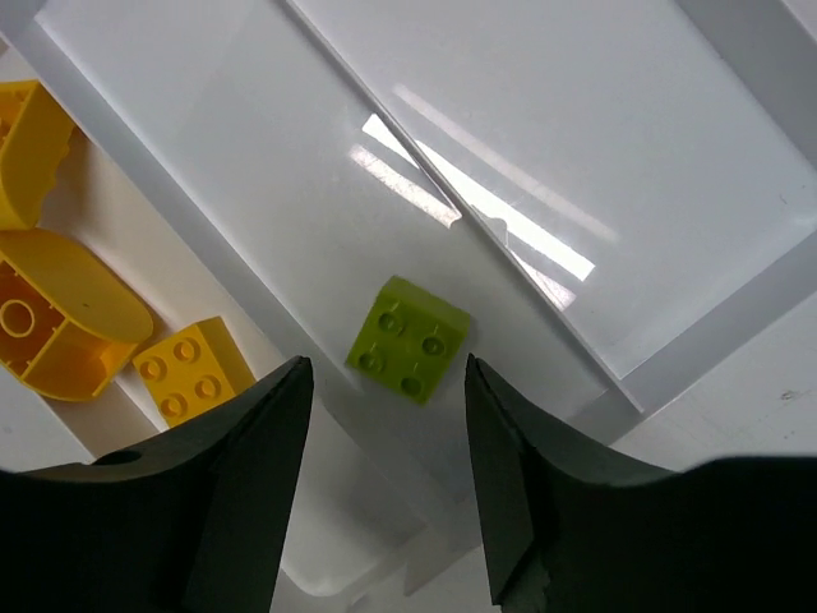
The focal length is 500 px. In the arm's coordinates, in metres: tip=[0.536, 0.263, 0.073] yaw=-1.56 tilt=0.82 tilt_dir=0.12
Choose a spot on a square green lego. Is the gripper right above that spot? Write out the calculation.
Square green lego: pixel (412, 335)
Spot straight below the gripper: (400, 354)
Error right in the image: about 0.005 m
Error up in the image: about 0.007 m
Image right, in the arm's axes = (cos(yaw), sin(yaw)) = (cos(-1.56), sin(-1.56)) = (0.011, -1.000)
Image up, in the arm's axes = (-sin(yaw), cos(yaw)) = (1.000, 0.011)
Move = error right * image right + error up * image up = 0.005 * (0.011, -1.000) + 0.007 * (1.000, 0.011) = (0.007, -0.005) m
Goal = tip + move = (0.536, 0.263) + (0.007, -0.005) = (0.543, 0.258) m
Length of the move = sqrt(0.007^2 + (-0.005)^2) = 0.009 m
Lined up (within 0.02 m)? 0.009 < 0.02, so yes
